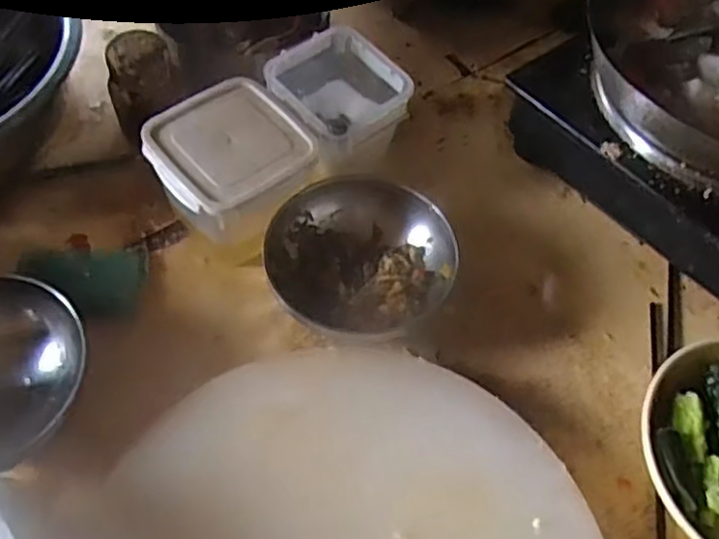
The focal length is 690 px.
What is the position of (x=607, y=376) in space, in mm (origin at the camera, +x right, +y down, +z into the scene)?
(228, 98, 633)

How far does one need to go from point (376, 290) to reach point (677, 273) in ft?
1.040

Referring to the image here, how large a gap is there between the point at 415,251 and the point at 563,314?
15.8cm

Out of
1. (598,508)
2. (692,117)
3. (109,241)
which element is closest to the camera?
(598,508)

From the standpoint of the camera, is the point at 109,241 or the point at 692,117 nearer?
the point at 692,117

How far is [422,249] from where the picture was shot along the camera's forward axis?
2.174ft

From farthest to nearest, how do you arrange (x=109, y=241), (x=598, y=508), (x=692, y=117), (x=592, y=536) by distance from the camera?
(x=109, y=241) → (x=692, y=117) → (x=598, y=508) → (x=592, y=536)

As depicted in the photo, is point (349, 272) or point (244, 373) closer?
point (244, 373)

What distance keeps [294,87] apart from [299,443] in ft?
1.273

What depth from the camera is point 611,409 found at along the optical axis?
61.4cm

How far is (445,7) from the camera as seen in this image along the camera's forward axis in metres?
0.962

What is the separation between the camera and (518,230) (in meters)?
0.725

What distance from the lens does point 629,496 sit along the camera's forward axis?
569 millimetres

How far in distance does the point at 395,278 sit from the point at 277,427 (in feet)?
0.580

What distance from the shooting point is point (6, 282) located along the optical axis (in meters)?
0.560

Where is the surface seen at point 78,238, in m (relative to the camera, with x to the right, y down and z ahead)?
(-0.285, -0.032, 0.700)

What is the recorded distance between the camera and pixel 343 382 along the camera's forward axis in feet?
1.879

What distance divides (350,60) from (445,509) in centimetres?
47.3

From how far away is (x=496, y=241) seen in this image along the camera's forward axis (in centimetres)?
71.6

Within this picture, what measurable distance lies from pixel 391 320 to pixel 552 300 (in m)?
0.175

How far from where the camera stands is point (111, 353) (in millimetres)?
621

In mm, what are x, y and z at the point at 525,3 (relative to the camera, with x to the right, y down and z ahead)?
(232, -373, 965)

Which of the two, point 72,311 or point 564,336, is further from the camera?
point 564,336
